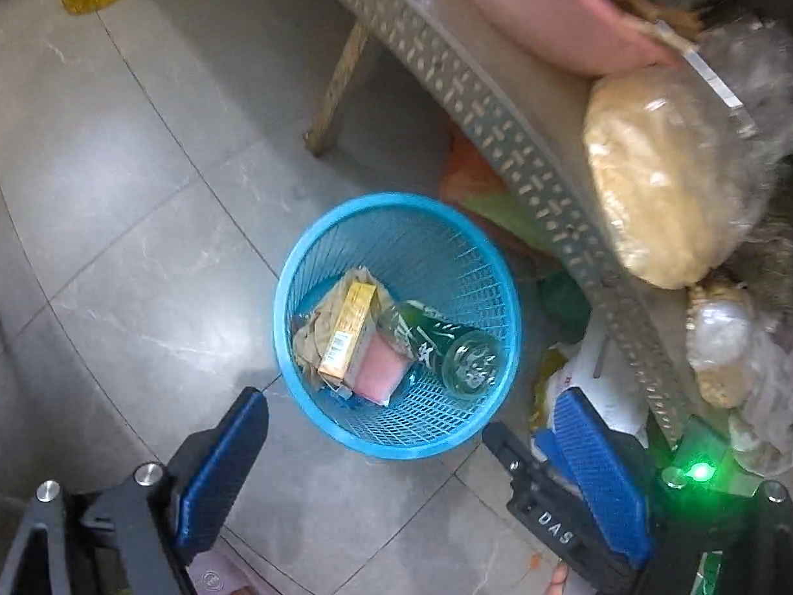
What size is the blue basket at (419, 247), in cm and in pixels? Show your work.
Physical size: about 25.2 cm
Edges: (397, 193), (397, 458)
Size in pixels = 458 - 193 = 265 px
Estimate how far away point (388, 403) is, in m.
0.489
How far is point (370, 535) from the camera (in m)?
0.528
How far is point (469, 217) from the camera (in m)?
0.537
